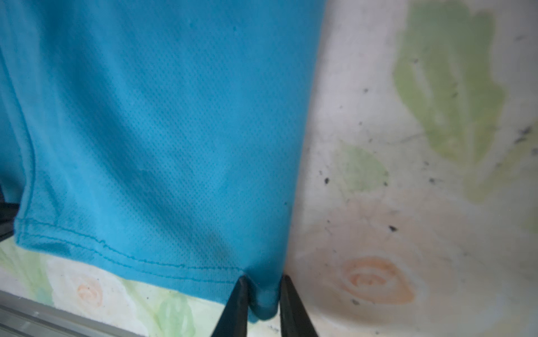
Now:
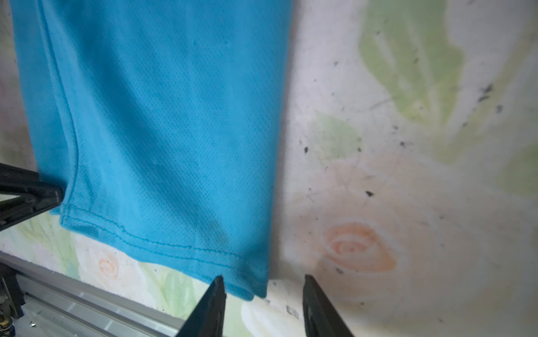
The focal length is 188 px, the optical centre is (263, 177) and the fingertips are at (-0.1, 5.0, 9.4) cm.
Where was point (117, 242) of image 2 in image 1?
[97, 258]
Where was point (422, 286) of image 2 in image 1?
[439, 317]
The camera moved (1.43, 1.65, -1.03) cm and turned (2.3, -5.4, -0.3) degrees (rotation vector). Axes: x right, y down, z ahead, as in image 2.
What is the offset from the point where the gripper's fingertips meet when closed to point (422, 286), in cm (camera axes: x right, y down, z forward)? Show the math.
Same point in image 1: (439, 317)
Lens distortion: small
Without the rotation = (439, 317) rotated by (-2.3, 5.4, 0.3) degrees = (482, 346)
Shift in x = 482 − 422 = 60 px
Pixels from centre = 482 − 263 = 219 px
Depth = (focal length × move right − pixels from centre × move ahead) ÷ shift = (188 × 1.43 − 219 × (-1.03)) ÷ 60 = (268.84 − (-225.57)) ÷ 60 = 494.41 ÷ 60 = 8.2 cm
Right of the camera ≈ 7.0 cm
Down from the camera ≈ 4.4 cm
Offset = (right, down, depth) − fingertips = (7.0, 4.4, 8.2) − (-0.1, 5.0, 9.4) = (7.1, -0.6, -1.2) cm
Is that point where the fingertips would close? no
